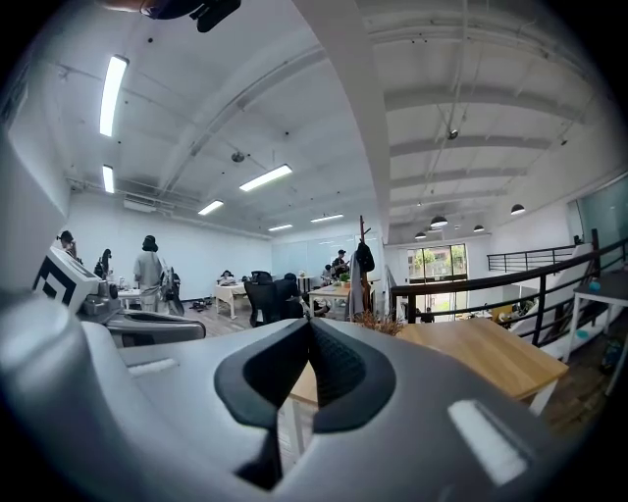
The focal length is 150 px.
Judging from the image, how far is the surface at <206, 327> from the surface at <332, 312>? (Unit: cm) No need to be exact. 275 cm
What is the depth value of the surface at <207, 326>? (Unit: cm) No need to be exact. 251 cm
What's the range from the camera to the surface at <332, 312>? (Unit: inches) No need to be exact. 130 in
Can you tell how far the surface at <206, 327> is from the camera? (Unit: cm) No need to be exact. 242 cm
